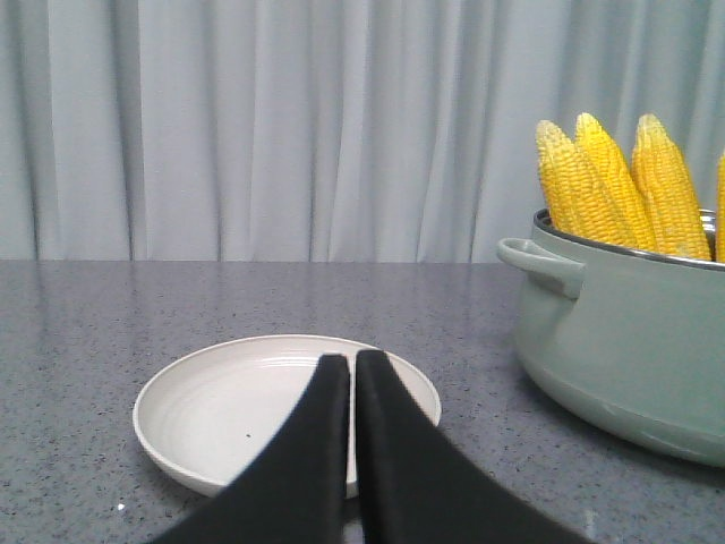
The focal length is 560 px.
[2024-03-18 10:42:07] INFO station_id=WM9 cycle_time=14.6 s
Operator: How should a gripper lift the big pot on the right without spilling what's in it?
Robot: Hold it by its side handles and keep it level so the corn doesn't tip out.
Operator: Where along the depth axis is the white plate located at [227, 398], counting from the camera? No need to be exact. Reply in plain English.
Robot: It's 403 millimeters away.
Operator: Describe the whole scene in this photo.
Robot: A shallow, round white dish sits on a speckled dark grey surface, with a pale grey-green pot holding upright ears of yellow corn to its right. A light grey curtain hangs across the background. A dark, forked shape, likely part of the gripper, reaches in from the bottom edge.
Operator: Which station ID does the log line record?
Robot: WM9
